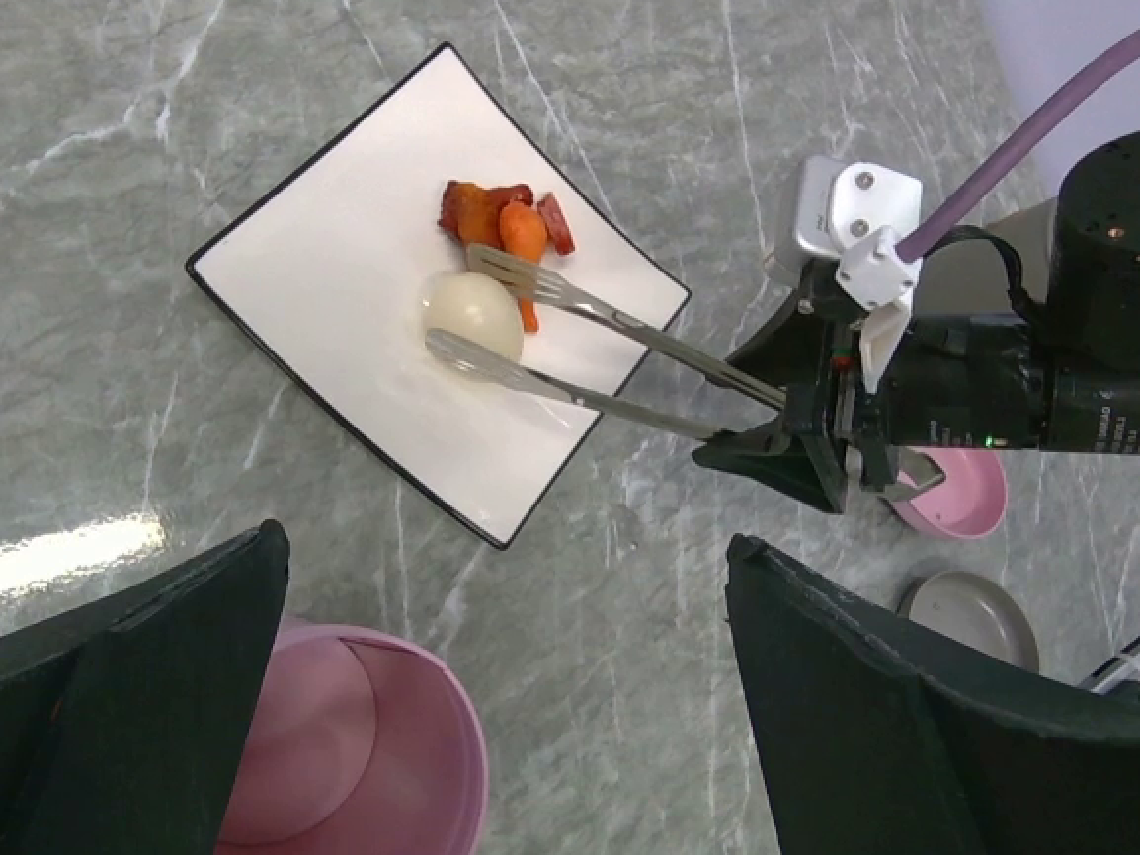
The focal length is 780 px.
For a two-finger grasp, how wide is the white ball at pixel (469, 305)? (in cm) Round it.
3 cm
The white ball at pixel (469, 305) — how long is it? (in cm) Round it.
5 cm
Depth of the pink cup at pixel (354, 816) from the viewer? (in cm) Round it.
35 cm
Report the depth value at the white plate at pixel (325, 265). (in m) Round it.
0.41 m
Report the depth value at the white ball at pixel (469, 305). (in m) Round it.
0.41 m
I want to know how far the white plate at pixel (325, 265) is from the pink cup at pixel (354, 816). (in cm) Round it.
27 cm
